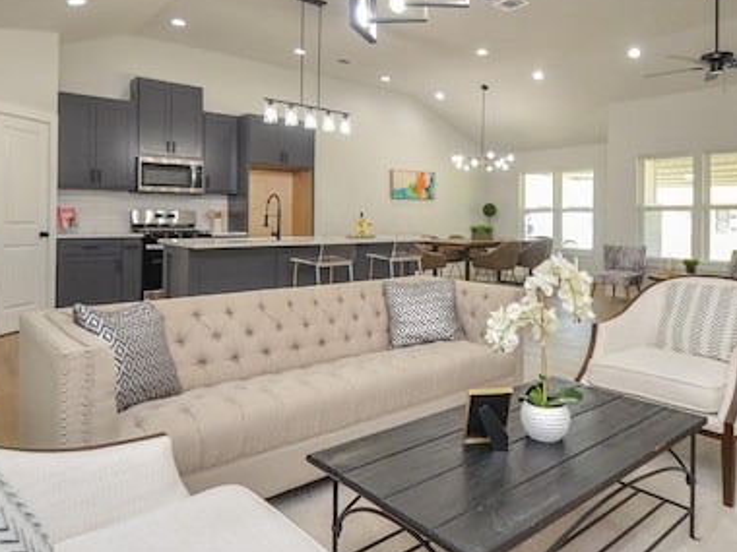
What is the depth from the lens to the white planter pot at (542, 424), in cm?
182.1
